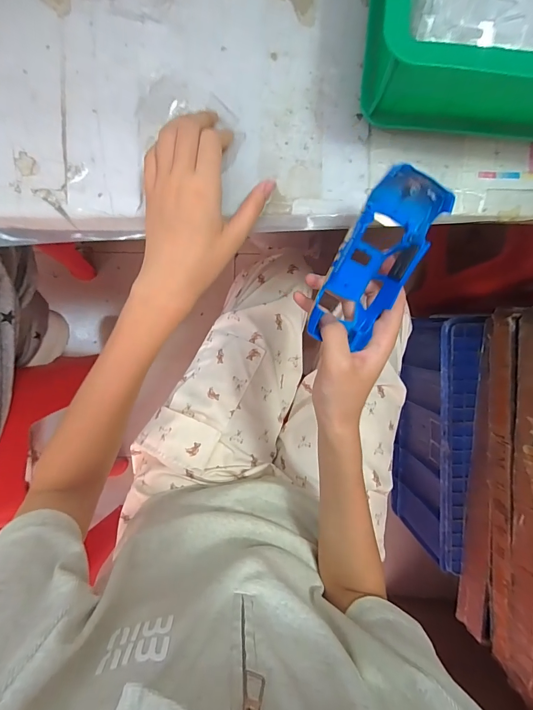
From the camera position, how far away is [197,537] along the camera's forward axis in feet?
1.155

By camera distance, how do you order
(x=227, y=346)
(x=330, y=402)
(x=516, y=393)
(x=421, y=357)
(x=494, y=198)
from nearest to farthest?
(x=330, y=402) < (x=494, y=198) < (x=227, y=346) < (x=516, y=393) < (x=421, y=357)

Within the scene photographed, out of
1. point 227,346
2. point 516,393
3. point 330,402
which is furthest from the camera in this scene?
point 516,393

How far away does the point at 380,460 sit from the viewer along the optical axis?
1.648 feet

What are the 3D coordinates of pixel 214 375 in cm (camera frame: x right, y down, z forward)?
(-7.5, 3.0, 50.3)

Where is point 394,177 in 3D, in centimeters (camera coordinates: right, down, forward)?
(8.8, -12.2, 24.1)

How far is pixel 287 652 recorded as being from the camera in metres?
0.248

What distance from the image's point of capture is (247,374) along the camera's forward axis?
49.9 centimetres

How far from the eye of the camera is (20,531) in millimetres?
260

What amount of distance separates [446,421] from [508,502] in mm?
190

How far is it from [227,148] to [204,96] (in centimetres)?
4.8

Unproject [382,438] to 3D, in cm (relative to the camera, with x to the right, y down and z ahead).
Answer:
(16.8, 12.1, 50.8)

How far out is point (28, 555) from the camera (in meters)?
0.243

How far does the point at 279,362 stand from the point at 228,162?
11.63 inches

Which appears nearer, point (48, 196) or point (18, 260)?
point (48, 196)

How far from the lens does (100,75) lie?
287mm

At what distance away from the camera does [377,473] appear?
0.495 meters

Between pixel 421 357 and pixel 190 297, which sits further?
pixel 421 357

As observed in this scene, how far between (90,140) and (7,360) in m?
0.396

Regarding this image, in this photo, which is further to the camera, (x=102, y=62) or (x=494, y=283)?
(x=494, y=283)

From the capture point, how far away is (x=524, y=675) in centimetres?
60.5

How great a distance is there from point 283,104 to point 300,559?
1.454 ft

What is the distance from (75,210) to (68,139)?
0.185 feet
